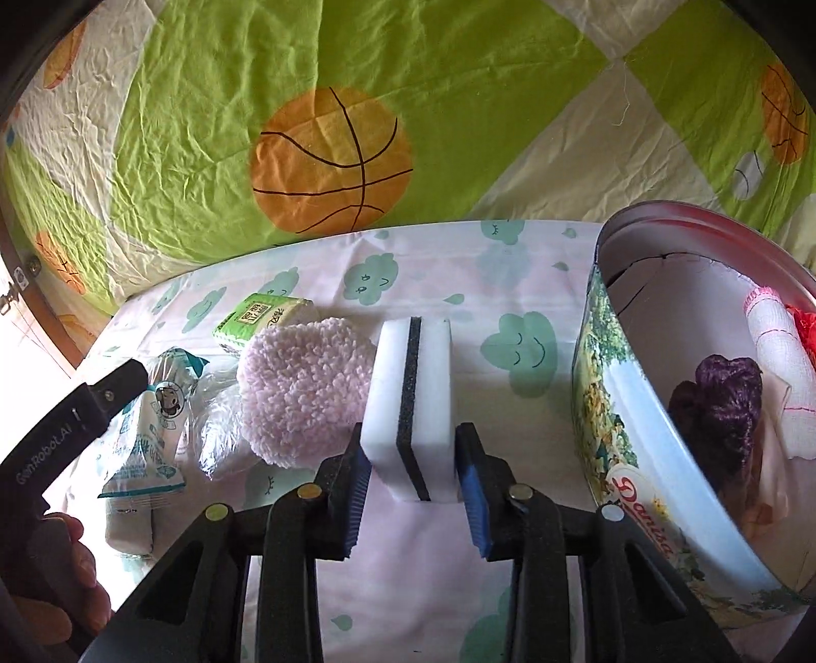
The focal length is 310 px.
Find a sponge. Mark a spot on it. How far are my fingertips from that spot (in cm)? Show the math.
Where the fingertips would meet: pixel (414, 437), depth ≈ 12.9 cm
Sponge: pixel (406, 438), depth ≈ 8.5 cm
Forward = object depth − fingertip depth = 8.5 − 12.9 = -4.4 cm
Right of the fingertips ≈ -0.2 cm
Down from the fingertips ≈ -1.2 cm
Straight-line distance = √(forward² + right² + down²) = √((-4.4)² + (-0.2)² + (-1.2)²) = 4.6 cm
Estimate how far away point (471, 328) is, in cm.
18.7
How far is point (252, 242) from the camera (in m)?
0.290
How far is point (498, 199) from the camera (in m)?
0.258
